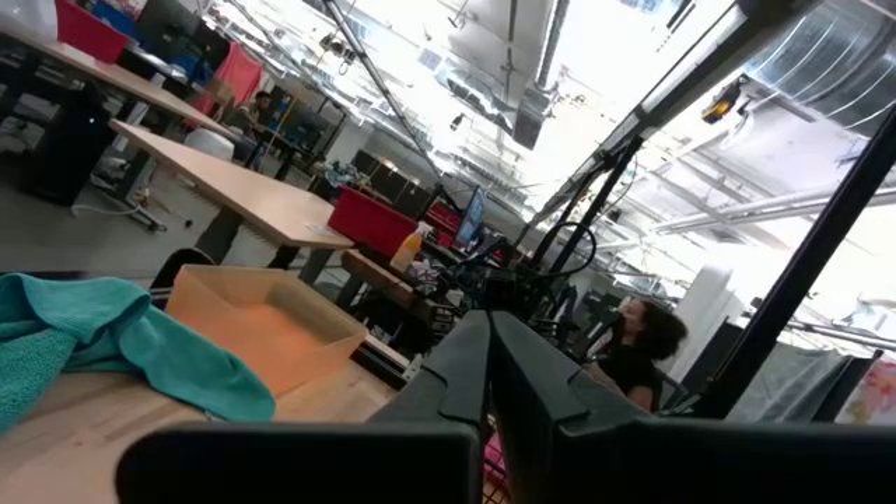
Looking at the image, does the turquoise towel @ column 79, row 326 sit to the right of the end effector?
No
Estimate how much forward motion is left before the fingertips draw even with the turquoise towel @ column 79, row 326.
0.219 metres
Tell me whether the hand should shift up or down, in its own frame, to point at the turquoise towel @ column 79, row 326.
Down
